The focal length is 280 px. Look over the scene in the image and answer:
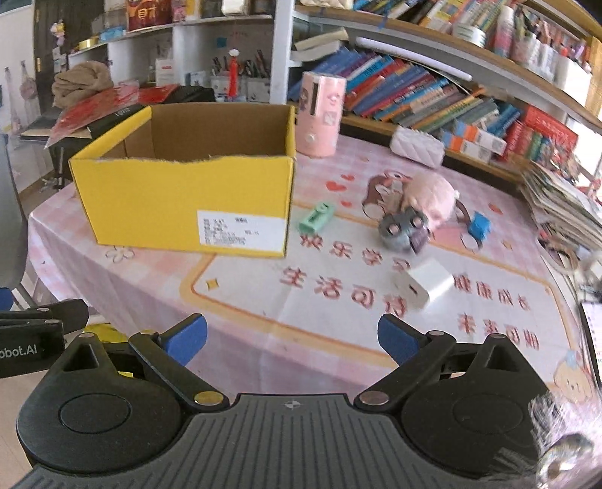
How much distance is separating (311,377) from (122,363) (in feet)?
0.58

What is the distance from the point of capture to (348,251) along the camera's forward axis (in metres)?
0.32

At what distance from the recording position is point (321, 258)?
311 mm

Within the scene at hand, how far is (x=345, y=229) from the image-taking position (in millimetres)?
356

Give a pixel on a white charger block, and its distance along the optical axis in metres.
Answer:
(425, 281), 0.261 metres

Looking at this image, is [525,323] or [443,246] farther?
[443,246]

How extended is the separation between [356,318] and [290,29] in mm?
665

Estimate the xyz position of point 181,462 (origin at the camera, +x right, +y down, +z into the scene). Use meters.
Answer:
(-0.019, 0.037, 0.036)

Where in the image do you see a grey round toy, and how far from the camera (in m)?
(404, 231), 0.304 m

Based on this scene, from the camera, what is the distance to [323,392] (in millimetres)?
226

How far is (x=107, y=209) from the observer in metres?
0.26

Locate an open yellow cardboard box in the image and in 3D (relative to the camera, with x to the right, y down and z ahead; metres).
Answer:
(188, 199), at (-0.098, -0.048, 0.255)

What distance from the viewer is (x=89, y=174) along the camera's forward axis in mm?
228

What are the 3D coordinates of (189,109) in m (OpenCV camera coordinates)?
(-0.159, -0.220, 0.381)

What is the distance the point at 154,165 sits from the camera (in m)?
0.23

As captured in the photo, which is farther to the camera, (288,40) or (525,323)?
(288,40)

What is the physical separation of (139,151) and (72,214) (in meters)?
0.14

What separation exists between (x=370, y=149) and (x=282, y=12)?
41.2 centimetres

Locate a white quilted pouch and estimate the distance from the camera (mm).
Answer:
(417, 146), 540 mm

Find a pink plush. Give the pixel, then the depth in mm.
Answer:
[433, 197], 326 mm

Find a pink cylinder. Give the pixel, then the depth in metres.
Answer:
(320, 113), 0.463 metres

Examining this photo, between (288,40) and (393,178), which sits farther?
(288,40)

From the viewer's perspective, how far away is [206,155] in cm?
43.2
